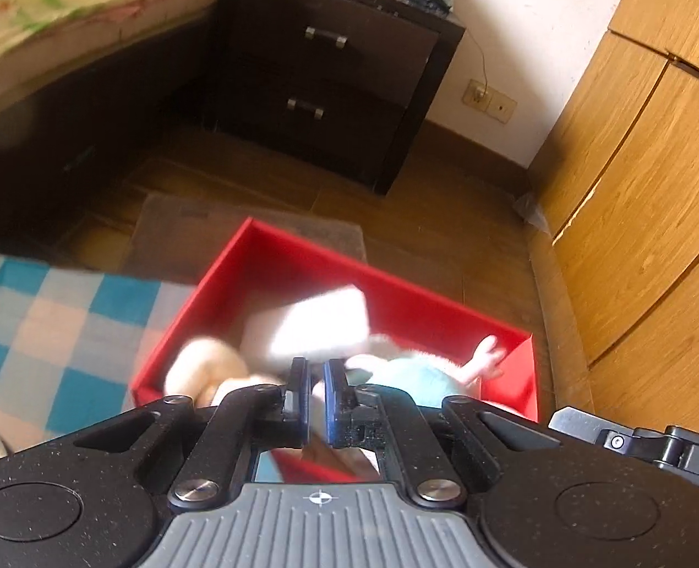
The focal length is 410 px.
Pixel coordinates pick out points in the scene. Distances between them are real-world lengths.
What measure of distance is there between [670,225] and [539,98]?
2.429 ft

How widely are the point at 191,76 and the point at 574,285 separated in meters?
1.01

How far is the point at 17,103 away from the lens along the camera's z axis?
364 mm

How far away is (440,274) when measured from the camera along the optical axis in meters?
0.93

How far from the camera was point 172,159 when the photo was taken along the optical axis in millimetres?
889

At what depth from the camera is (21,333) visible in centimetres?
26.0

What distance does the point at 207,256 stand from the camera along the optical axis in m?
0.41

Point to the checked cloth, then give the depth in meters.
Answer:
[18, 332], 0.259 meters

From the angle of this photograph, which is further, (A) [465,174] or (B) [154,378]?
(A) [465,174]

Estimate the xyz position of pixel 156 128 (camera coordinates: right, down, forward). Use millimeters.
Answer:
(-505, -411, 948)

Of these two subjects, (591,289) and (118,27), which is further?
(591,289)

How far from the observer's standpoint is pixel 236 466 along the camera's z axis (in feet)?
0.21

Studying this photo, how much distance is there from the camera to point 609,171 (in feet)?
2.67

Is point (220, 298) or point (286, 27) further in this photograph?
point (286, 27)

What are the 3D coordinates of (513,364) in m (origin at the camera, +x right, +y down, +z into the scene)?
(0.156, 0.076, 0.363)

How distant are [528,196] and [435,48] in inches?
25.32

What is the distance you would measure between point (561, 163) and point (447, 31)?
21.84 inches

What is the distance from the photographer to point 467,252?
102.9 centimetres
